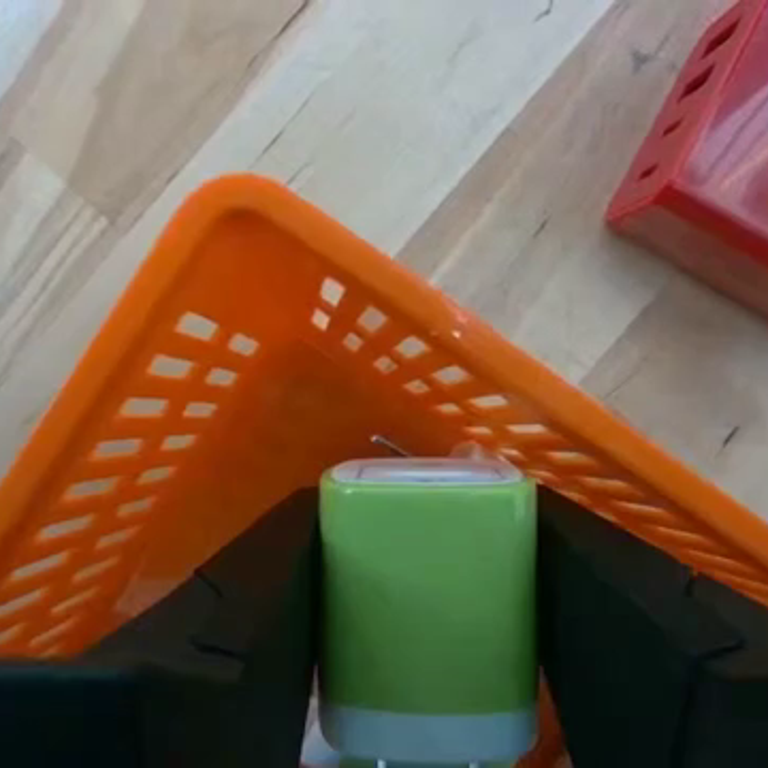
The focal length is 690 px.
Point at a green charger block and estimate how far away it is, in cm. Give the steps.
Location: (425, 519)
Edge pixels: (323, 611), (534, 611)
Size in the image = 534 - 323 = 211 px
True size ≈ 2.5 cm
Depth = focal length * true size / size in the image = 690 * 2.5 / 211 = 8.2 cm
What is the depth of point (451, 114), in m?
0.137
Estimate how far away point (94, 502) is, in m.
0.103
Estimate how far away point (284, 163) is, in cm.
13.7
